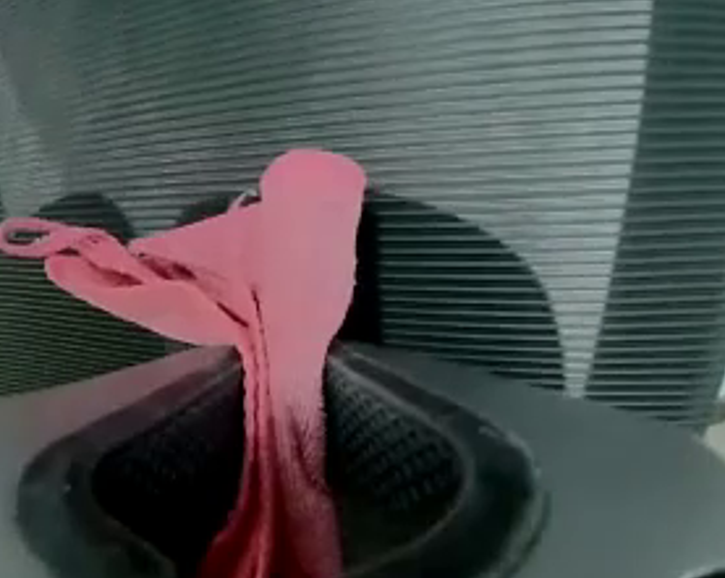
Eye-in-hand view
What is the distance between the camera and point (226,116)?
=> 13.1 cm
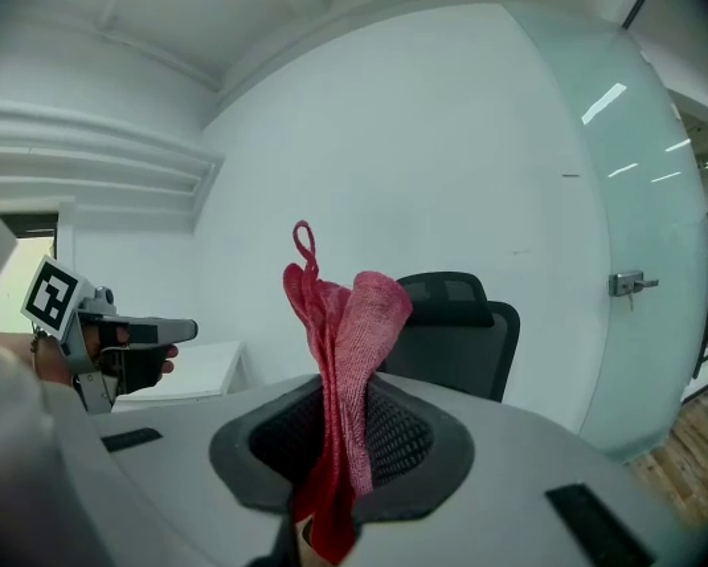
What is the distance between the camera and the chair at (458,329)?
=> 61.8 cm
